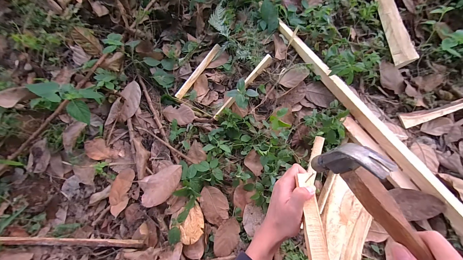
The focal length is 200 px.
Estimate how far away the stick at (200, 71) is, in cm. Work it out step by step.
Endpoints: (219, 45), (177, 98)
Physical size ~ 22.8 cm
Size in the image = sqrt((219 - 177)**2 + (98 - 45)**2) = 68 px
Distance = focal length * physical size / size in the image = 200 * 22.8 / 68 = 67.1 cm
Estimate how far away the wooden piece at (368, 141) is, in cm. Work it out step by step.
Endpoints: (344, 119), (408, 188)
Physical size ~ 26.5 cm
Size in the image = sqrt((408 - 344)**2 + (188 - 119)**2) = 94 px
Distance = focal length * physical size / size in the image = 200 * 26.5 / 94 = 56.4 cm
